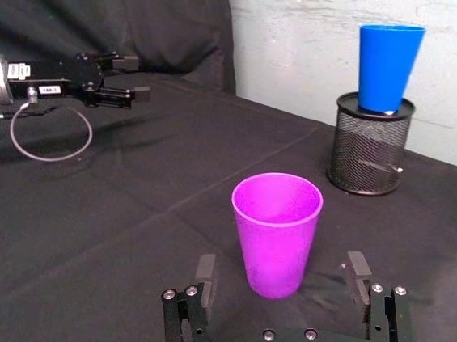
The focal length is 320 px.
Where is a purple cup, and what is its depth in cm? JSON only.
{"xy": [277, 229], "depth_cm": 19.6}
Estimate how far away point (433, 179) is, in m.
0.39
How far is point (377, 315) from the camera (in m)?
0.13
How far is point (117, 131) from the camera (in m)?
0.52
